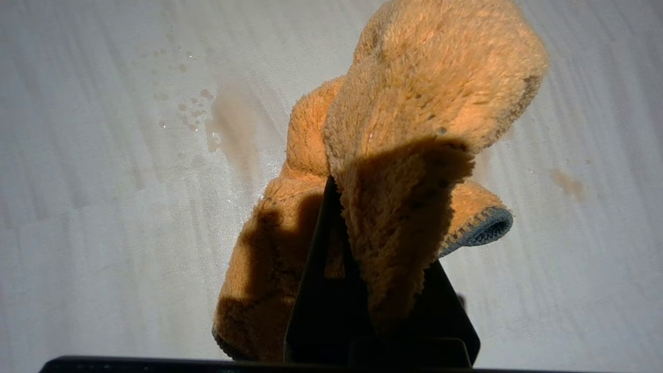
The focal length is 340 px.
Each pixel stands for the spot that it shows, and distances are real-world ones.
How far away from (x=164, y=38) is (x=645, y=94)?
285 millimetres

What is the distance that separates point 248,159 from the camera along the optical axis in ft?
0.60

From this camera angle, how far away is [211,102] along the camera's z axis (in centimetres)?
18.8

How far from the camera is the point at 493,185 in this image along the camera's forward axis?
0.19 metres

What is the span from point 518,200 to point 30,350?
26.6cm

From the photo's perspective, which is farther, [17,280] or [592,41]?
[592,41]

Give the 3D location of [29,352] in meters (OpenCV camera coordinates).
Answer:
(-0.150, 0.080, 0.167)

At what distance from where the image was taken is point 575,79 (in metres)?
0.20

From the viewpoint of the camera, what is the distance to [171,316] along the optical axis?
17.1 cm

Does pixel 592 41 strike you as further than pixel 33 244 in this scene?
Yes

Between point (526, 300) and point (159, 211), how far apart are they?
20.3 cm

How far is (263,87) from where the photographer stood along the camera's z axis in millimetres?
190

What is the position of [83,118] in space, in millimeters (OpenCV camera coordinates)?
(-137, -40, 184)

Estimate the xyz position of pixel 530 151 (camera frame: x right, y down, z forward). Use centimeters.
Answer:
(11.4, -2.3, 19.2)

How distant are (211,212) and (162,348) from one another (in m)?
0.07

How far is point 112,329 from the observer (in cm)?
16.9

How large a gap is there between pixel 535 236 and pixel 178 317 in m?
0.20

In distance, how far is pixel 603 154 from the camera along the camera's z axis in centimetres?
19.3

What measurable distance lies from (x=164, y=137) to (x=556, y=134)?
222 mm

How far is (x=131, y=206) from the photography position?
0.18 meters
